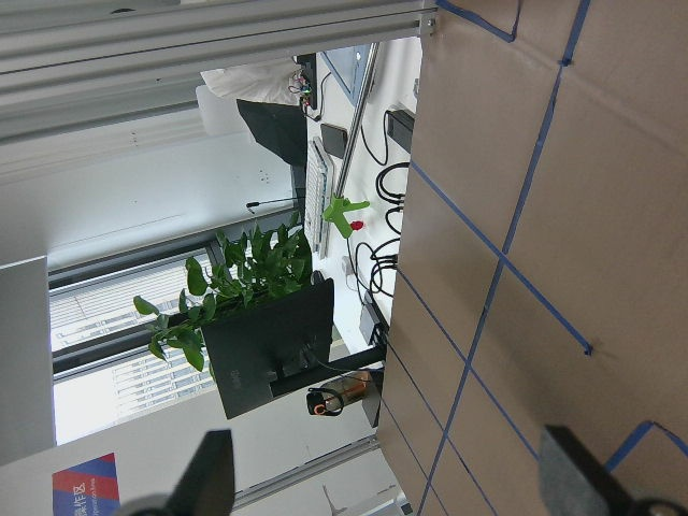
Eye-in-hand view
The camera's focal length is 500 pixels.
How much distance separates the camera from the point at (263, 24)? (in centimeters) In this image, the depth of the point at (263, 24) is roughly 52.6 cm.
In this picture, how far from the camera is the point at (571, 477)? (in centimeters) The depth of the point at (571, 477) is 12.4 cm.
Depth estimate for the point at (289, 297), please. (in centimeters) From the viewpoint of this photo, the point at (289, 297) is 111.5 cm away.
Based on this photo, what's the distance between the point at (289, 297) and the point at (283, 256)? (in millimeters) The Euclidean distance from the point at (289, 297) to the point at (283, 256) measures 2082 mm.
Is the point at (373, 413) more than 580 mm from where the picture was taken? Yes.
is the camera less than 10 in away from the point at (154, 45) No.
